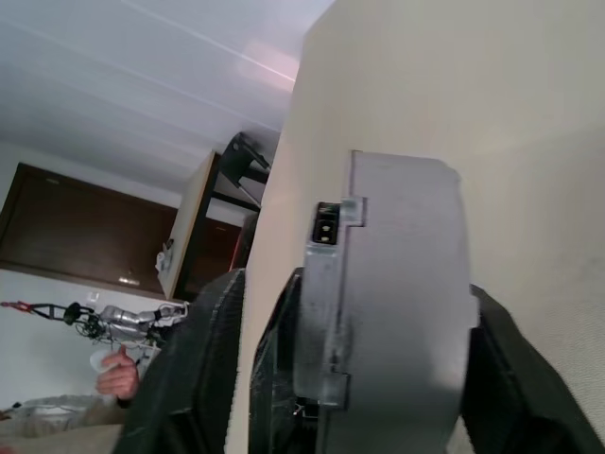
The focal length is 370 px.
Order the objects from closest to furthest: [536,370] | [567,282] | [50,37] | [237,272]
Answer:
[536,370]
[237,272]
[567,282]
[50,37]

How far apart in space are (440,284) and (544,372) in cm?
2.3

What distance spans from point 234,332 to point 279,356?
1.2 centimetres

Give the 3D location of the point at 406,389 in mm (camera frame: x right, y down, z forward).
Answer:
(20, 30, 69)

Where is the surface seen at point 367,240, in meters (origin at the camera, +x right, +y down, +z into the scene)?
(0.014, 0.003, 0.076)

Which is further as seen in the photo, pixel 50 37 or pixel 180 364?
pixel 50 37

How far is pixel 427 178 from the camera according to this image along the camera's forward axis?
0.09 meters

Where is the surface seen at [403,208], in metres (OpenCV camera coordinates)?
(0.023, -0.004, 0.080)

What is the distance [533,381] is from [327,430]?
0.04 metres

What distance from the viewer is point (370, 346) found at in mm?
69

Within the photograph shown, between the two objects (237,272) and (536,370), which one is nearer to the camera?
(536,370)

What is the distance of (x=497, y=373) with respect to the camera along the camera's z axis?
0.07m

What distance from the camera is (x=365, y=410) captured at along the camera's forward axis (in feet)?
0.23

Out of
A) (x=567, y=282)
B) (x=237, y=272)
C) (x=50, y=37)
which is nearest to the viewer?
(x=237, y=272)

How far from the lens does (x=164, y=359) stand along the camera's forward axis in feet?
0.23

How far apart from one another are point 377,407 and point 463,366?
0.71 inches

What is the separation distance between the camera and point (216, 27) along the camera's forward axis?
2.791ft

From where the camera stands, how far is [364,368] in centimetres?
6.8

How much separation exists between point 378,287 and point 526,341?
0.03m

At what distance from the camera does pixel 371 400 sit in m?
0.07

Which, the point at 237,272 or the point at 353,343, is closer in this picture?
the point at 353,343

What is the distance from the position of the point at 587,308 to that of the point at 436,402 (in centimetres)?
14.6

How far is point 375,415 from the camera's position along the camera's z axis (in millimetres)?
70
